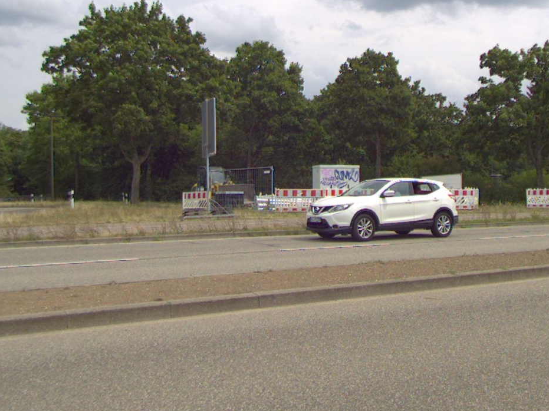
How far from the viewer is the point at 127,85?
37.4 metres

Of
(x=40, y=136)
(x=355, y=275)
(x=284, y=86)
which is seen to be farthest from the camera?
(x=40, y=136)

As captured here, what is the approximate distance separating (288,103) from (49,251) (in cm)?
3901

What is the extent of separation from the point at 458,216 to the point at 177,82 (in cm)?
2759

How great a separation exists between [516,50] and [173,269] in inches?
1600

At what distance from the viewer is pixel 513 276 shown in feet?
26.9

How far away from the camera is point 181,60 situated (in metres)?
39.6

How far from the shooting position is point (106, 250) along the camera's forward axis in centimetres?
1139

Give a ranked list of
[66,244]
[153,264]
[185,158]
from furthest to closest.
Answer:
[185,158], [66,244], [153,264]

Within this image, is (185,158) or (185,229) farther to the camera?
(185,158)

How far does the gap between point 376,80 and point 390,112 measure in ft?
12.8

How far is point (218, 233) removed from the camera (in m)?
15.6

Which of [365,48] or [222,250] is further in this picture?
[365,48]

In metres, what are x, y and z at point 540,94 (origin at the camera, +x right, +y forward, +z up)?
(19.26, 41.95, 7.74)

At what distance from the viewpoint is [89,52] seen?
123 ft

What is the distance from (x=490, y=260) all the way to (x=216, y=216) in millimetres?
12489

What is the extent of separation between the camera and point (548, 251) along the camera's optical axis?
31.7 ft

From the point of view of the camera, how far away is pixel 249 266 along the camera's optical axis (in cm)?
908

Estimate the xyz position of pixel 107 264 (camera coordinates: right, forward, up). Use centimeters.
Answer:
(-273, 949, -92)

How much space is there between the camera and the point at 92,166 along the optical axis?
67.8 metres

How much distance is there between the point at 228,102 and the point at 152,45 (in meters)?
6.52

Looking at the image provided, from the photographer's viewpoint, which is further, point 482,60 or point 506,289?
point 482,60

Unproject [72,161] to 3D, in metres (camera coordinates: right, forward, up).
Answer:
(-23.20, 65.99, 4.83)
